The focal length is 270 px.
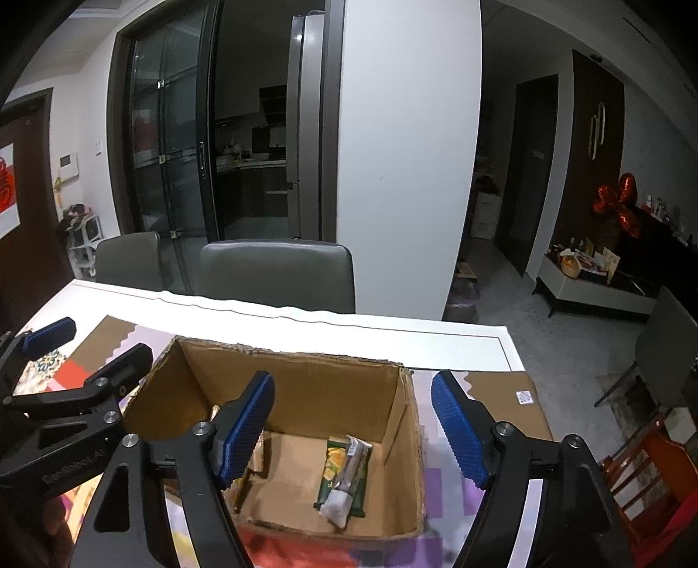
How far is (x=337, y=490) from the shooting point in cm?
22.3

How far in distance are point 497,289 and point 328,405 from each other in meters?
2.252

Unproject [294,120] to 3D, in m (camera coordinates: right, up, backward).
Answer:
(-0.310, 0.952, -1.168)

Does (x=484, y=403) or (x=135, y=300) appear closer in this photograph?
(x=484, y=403)

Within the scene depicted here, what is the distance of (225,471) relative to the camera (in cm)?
6.3

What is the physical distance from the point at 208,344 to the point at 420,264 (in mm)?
1175

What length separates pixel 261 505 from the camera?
0.727ft

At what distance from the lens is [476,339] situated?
485 millimetres

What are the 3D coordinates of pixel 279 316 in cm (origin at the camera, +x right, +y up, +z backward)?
(-14.6, -3.2, -52.0)

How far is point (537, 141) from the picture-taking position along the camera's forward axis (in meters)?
1.876

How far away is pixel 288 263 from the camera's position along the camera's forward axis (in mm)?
561

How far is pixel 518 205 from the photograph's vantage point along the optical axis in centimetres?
242.6

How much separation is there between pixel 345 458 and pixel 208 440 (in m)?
0.229

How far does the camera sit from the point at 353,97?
2.910ft

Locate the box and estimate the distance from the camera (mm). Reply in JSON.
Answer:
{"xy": [306, 372], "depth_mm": 237}

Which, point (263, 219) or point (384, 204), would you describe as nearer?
point (384, 204)

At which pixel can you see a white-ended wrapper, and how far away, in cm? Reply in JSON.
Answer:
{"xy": [347, 494], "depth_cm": 22.3}

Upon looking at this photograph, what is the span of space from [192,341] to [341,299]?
356 mm

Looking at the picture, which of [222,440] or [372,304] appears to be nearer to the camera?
[222,440]
